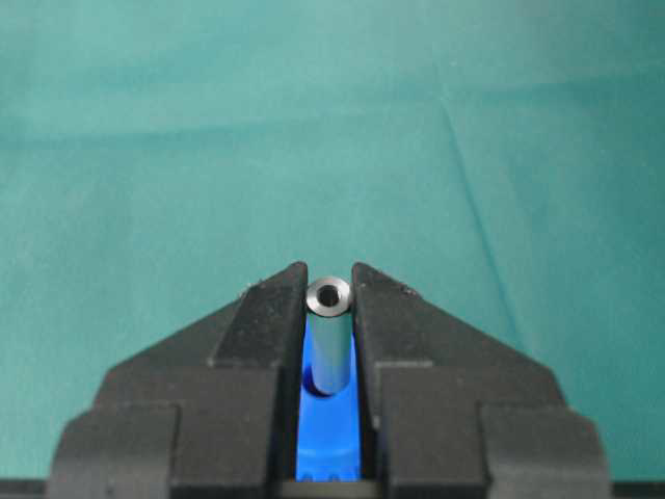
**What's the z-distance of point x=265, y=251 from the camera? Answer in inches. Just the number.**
11.7

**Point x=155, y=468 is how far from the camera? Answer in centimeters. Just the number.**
7.8

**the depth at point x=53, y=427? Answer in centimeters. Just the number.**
25.4

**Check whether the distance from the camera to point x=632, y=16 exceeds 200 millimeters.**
Yes

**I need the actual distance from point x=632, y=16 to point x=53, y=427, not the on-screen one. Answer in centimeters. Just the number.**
36.2

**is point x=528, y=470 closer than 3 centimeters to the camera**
No

